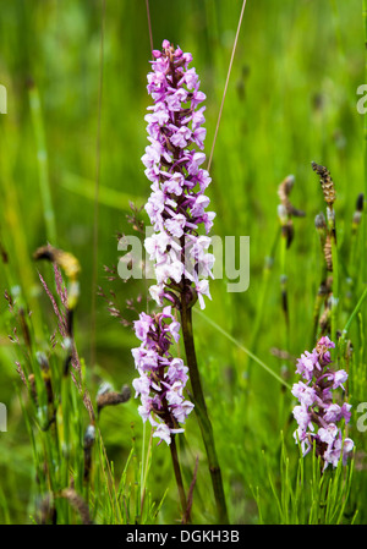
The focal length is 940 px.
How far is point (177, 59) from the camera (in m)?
0.420
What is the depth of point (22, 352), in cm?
48.0
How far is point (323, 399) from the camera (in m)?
0.442
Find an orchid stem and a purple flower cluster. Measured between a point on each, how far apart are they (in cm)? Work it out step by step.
Orchid stem: at (203, 410), depth ≈ 44.7 cm
Purple flower cluster: at (176, 177), depth ≈ 41.1 cm
Difference across the image ≈ 10.7 cm
Depth difference = 44.7 - 41.1 = 3.6 cm
Straight-line distance = √(difference across the image² + depth difference²) = √(10.7² + 3.6²) = 11.3 cm
